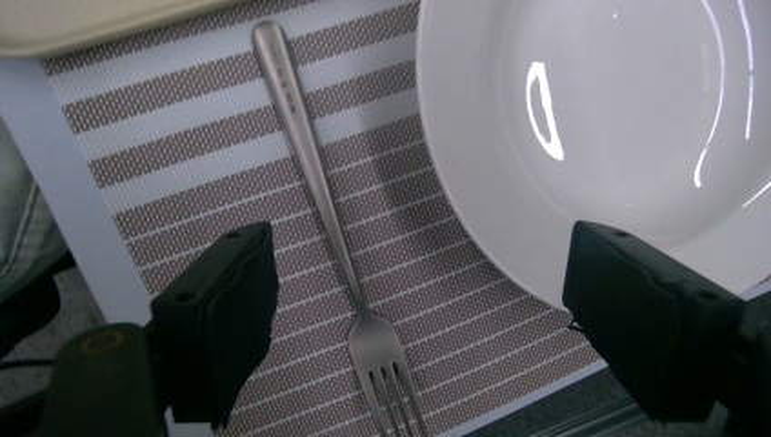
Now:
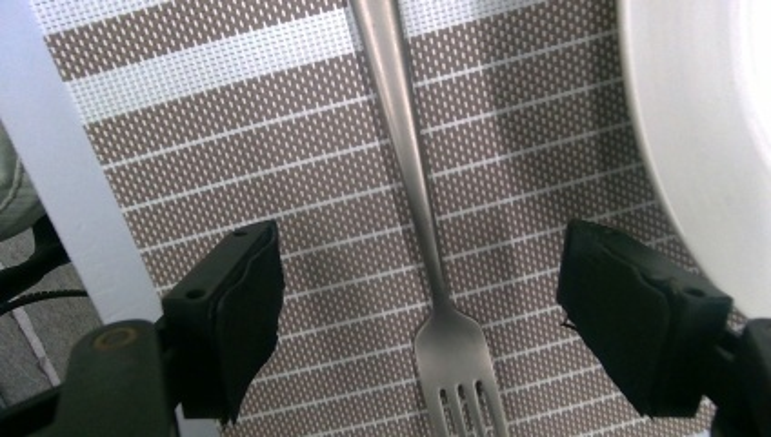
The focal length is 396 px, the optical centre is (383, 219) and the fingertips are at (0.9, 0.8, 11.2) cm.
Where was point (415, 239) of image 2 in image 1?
[340, 269]
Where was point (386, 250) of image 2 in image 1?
[322, 278]
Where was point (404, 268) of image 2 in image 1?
[335, 289]
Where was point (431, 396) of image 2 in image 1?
[364, 378]
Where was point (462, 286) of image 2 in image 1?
[375, 298]
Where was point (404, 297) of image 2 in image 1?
[337, 309]
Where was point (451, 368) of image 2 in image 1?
[375, 356]
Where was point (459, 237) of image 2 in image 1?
[369, 265]
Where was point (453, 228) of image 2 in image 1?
[365, 260]
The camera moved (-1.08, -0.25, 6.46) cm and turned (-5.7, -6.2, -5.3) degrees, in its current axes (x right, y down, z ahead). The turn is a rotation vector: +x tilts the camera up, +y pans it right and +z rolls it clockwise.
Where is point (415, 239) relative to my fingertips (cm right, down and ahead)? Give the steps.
Match in image 1: (340, 269)
Lens distortion: small
With the camera's turn undone = (340, 269) rotated by (5.7, 6.2, 5.3) degrees = (381, 227)
Shift in x = 381 - 415 = -34 px
Pixels from centre = 381 - 383 = -2 px
Depth = (focal length * move right - pixels from centre * move ahead) / shift = (396 * (-1.08) - (-2) * 6.46) / (-34) = (-427.68 - (-12.92)) / (-34) = -414.76 / (-34) = 12.2 cm
Right of the camera = (x - centre x) * depth / focal length = (415 - 383) * 12.2 / 396 = 1.0 cm
Down from the camera = (y - centre y) * depth / focal length = (239 - 219) * 12.2 / 396 = 0.6 cm
From the fingertips = (right, down, depth) - fingertips = (1.0, 0.6, 12.2) - (0.9, 0.8, 11.2) = (0.1, -0.2, 1.0) cm
Would closing now pinch that exact spot? maybe
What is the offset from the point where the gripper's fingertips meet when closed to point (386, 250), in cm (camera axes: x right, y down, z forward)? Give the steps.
Match in image 1: (322, 278)
Lens distortion: small
With the camera's turn undone = (322, 278) rotated by (5.7, 6.2, 5.3) degrees = (362, 234)
Shift in x = 362 - 386 = -24 px
Pixels from centre = 362 - 383 = -21 px
Depth = (focal length * move right - pixels from centre * move ahead) / shift = (396 * (-1.08) - (-21) * 6.46) / (-24) = (-427.68 - (-135.66)) / (-24) = -292.02 / (-24) = 12.2 cm
Right of the camera = (x - centre x) * depth / focal length = (386 - 383) * 12.2 / 396 = 0.1 cm
Down from the camera = (y - centre y) * depth / focal length = (250 - 219) * 12.2 / 396 = 1.0 cm
From the fingertips = (right, down, depth) - fingertips = (0.1, 1.0, 12.2) - (0.9, 0.8, 11.2) = (-0.8, 0.2, 1.0) cm
Would closing now pinch that exact spot? maybe
